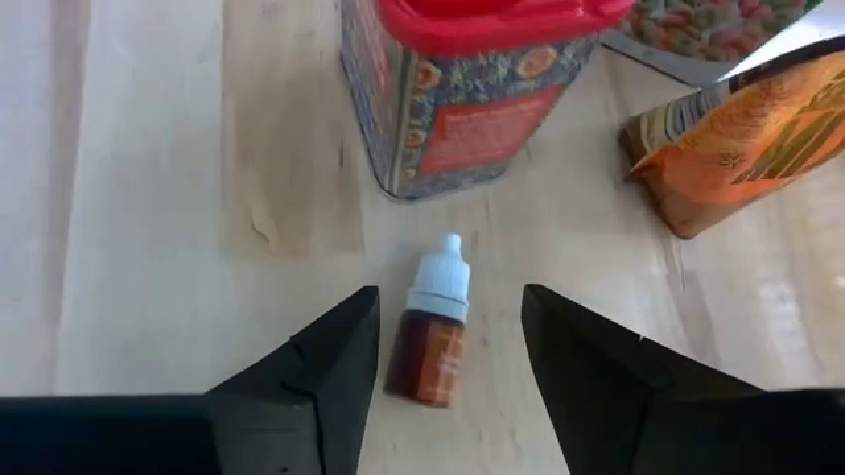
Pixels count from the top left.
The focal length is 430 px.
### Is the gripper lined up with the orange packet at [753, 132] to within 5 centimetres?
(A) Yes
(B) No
(B)

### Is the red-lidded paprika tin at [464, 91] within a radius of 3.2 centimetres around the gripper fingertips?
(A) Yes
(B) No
(B)

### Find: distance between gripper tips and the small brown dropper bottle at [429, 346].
1.3 centimetres

